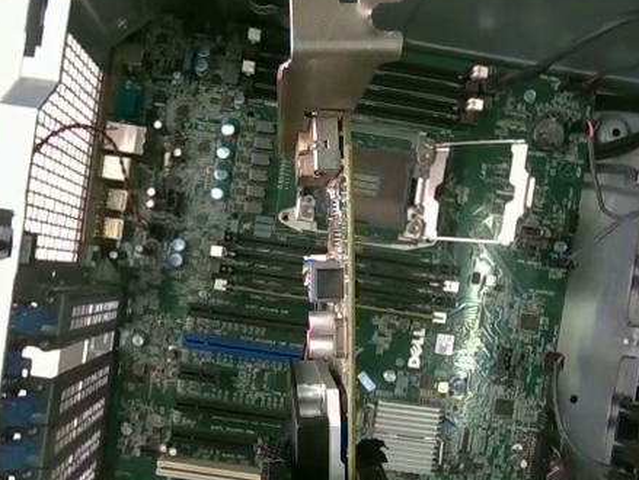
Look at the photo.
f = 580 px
> What's the 3D distance the point at (409, 441) to the gpu near (323, 415)? Use m.
0.252 m
> What's the depth to the gpu near (323, 415)? Use m.
0.136 m
> Not the pixel distance, the real one: how far is the point at (310, 197) from the point at (37, 397)? Use m.
0.199 m
